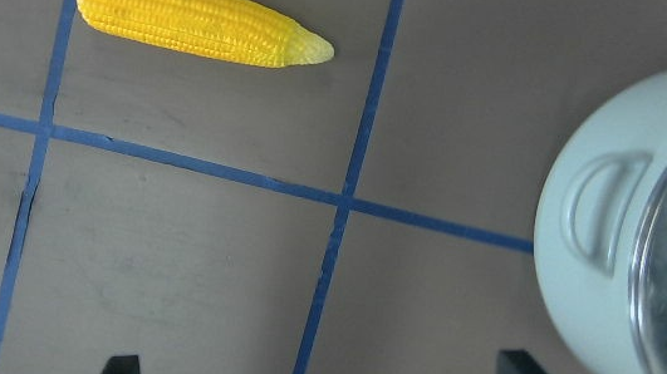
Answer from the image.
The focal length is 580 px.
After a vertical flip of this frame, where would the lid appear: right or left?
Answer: right
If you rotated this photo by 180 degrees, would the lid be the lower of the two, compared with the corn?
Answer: no
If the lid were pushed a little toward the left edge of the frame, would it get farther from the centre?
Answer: no
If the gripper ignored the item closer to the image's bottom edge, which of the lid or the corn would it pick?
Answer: the corn
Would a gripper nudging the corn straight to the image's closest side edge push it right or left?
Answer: left
